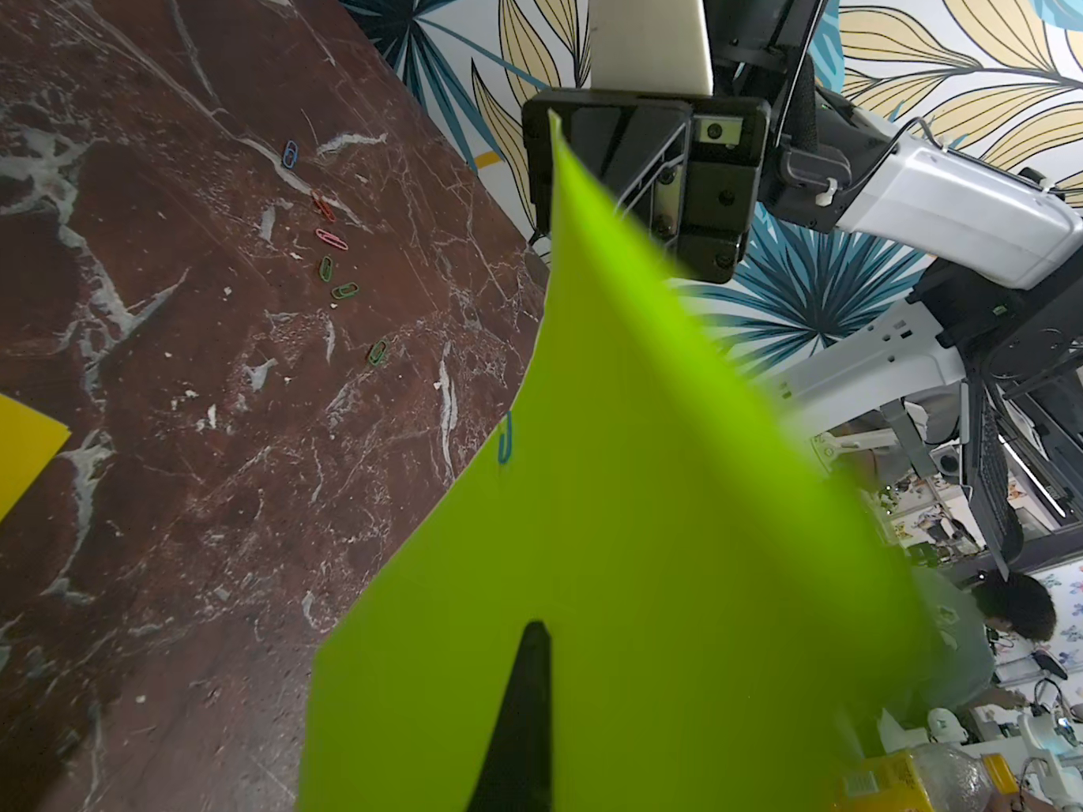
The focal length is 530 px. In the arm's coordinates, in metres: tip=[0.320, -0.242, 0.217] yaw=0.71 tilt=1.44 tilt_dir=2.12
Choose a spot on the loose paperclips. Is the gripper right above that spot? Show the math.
Loose paperclips: at (330, 240)
Spot straight below the gripper: below the picture
Gap right in the picture ≈ -0.029 m
Gap up in the picture ≈ 0.323 m
Picture right, in the arm's axes = (cos(yaw), sin(yaw)) = (cos(0.71), sin(0.71)) = (0.758, 0.652)
Picture up, in the arm's axes = (-sin(yaw), cos(yaw)) = (-0.652, 0.758)
Move = gap right × picture right + gap up × picture up = -0.029 × (0.758, 0.652) + 0.323 × (-0.652, 0.758) = (-0.233, 0.226) m
New position = tip + move = (0.320, -0.242) + (-0.233, 0.226) = (0.087, -0.016) m
Distance to move = √((-0.233)² + 0.226²) = 0.325 m
Lined up (within 0.02 m)? 0.325 ≥ 0.02, so no
